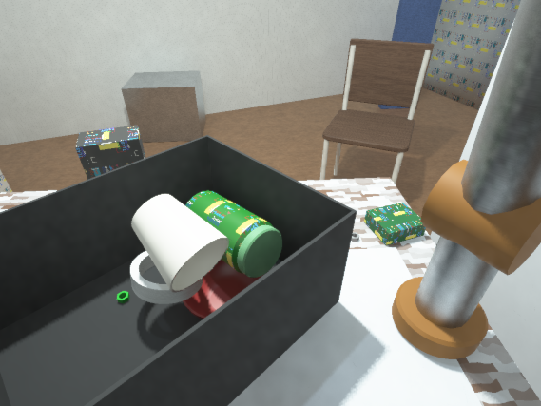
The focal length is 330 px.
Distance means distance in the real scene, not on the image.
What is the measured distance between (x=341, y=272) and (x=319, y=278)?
58 millimetres

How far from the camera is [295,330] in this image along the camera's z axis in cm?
42.6

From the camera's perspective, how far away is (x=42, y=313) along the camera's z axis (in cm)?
47.5

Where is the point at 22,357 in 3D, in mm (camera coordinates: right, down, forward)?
(-322, 201, 419)

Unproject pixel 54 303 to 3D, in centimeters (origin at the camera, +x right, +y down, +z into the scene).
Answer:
(-32.4, 15.1, 48.8)

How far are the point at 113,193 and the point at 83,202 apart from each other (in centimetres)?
4.3

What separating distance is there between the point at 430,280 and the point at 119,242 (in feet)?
1.498

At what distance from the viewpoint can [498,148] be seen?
0.285 meters

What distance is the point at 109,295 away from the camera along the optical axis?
502 mm

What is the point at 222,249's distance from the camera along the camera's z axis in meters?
0.434

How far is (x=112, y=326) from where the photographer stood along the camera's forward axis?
45.8 cm

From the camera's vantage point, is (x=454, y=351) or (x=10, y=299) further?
(x=10, y=299)

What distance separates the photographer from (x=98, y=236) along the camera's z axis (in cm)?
50.0

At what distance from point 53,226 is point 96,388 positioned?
217 millimetres

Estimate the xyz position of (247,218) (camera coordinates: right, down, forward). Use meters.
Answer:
(-0.031, 0.021, 0.456)

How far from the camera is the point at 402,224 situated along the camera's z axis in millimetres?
601

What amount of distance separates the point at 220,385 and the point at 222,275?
0.649 feet

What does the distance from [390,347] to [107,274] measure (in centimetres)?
44.0

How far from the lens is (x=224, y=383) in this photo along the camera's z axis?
1.145 feet
